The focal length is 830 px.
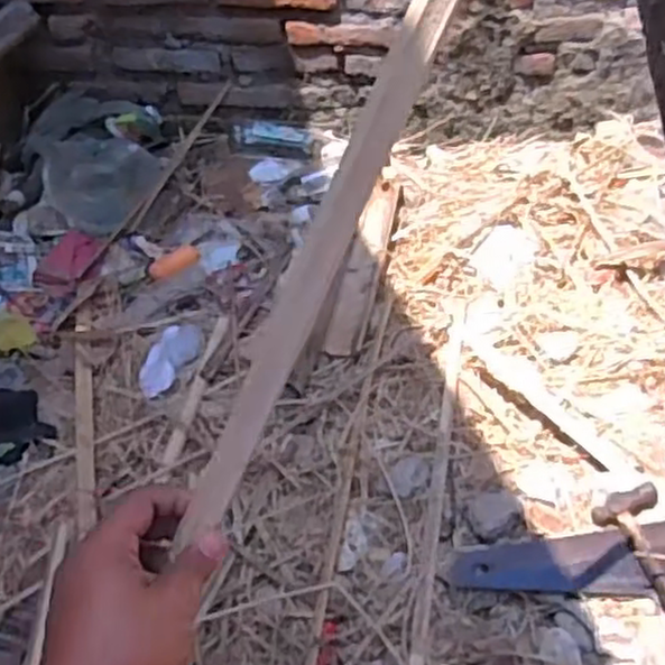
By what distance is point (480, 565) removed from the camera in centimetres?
91.5

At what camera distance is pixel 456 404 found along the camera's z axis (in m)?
1.074

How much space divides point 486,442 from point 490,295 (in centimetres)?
25.6

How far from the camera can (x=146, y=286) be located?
129.8 cm

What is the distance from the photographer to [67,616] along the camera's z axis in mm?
437

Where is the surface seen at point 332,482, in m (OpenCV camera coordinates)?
(0.001, 0.177, 1.011)

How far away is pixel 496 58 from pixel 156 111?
63.6 cm

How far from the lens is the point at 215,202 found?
141.7 centimetres

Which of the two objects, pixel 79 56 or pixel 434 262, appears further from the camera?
pixel 79 56

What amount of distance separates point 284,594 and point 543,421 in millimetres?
373

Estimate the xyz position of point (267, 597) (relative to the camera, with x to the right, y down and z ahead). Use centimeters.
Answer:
(-6.9, 28.3, 92.9)

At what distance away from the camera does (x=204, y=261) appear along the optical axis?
51.80 inches

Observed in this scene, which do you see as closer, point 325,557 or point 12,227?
point 325,557

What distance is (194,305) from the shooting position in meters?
1.253

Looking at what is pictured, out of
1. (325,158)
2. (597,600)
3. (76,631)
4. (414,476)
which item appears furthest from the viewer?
(325,158)

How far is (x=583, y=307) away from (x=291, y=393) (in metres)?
0.424

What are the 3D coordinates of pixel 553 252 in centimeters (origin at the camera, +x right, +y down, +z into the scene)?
(33.3, -12.1, 123.9)

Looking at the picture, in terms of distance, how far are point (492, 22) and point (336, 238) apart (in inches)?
41.62

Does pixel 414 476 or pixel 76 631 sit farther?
pixel 414 476

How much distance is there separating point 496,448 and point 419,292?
28.8 centimetres

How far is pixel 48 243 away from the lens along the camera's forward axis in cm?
137.6

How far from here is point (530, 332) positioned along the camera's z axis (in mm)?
1140

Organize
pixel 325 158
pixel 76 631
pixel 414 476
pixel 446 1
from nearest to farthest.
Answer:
pixel 446 1 < pixel 76 631 < pixel 414 476 < pixel 325 158
